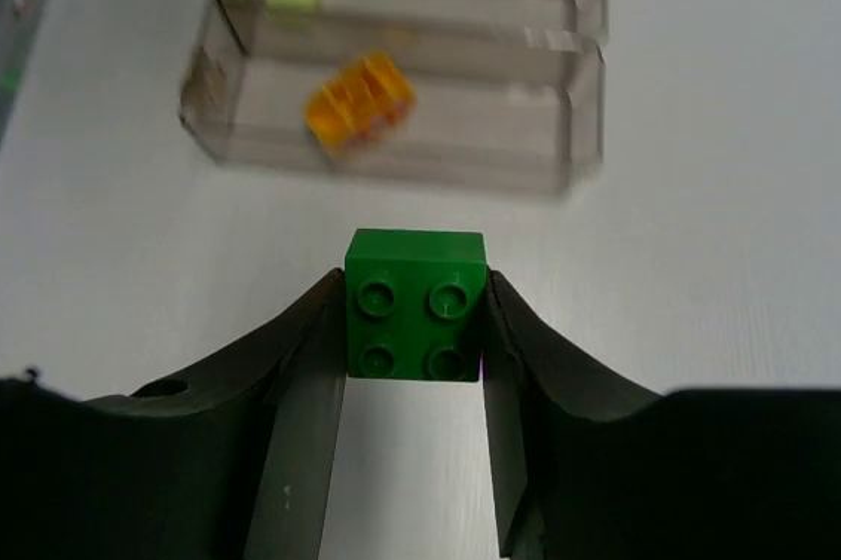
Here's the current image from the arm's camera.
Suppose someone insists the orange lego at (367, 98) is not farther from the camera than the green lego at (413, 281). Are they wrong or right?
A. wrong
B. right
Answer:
A
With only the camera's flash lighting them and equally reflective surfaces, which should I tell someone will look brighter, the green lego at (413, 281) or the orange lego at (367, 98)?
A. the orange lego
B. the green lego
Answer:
B
